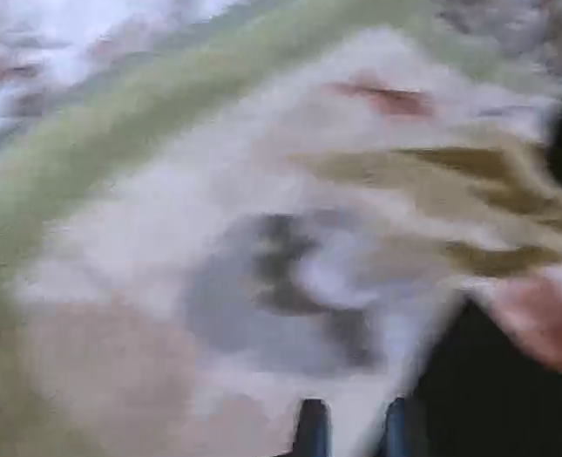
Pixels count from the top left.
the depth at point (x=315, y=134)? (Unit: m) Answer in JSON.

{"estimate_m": 0.283}

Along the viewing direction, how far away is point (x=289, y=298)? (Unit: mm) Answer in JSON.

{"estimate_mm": 201}

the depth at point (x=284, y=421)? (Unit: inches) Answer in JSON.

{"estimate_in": 6.4}

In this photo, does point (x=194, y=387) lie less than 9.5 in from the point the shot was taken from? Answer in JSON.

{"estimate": true}

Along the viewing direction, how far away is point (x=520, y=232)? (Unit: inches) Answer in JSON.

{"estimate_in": 9.9}

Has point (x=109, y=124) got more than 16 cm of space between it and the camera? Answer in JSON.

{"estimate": true}

